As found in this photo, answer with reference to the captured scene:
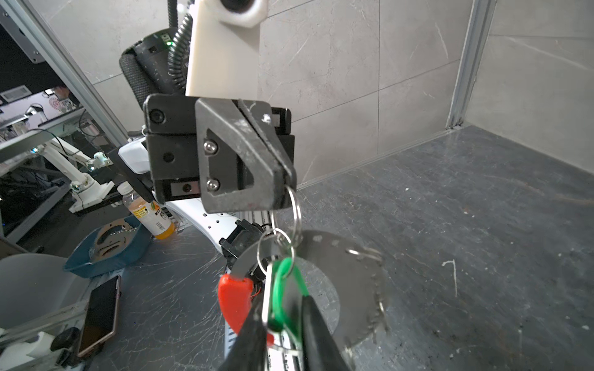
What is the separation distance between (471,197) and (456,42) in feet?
1.465

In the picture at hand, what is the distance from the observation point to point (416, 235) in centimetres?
45.8

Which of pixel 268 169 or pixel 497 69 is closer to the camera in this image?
pixel 268 169

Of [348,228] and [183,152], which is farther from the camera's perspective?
[348,228]

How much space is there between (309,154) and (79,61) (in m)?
0.626

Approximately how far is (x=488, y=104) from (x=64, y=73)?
111.8 cm

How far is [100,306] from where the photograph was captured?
519 mm

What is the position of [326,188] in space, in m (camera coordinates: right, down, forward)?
(0.133, 0.008, 0.651)

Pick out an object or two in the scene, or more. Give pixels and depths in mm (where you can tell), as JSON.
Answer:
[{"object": "green-tagged key", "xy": [286, 289], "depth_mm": 83}, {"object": "small split ring", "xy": [295, 209]}, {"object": "grey holed metal disc", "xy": [347, 282]}]

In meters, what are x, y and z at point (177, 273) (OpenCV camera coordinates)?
(-0.287, 0.222, 0.563)

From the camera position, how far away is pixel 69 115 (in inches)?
25.78

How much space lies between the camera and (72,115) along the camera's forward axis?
0.657 metres

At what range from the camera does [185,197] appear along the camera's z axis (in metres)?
0.146

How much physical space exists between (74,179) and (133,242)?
66.1cm

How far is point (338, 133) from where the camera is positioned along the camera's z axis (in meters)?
0.698

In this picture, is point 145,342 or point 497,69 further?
point 497,69

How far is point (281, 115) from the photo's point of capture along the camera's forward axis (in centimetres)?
16.8

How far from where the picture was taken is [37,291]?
28.23 inches
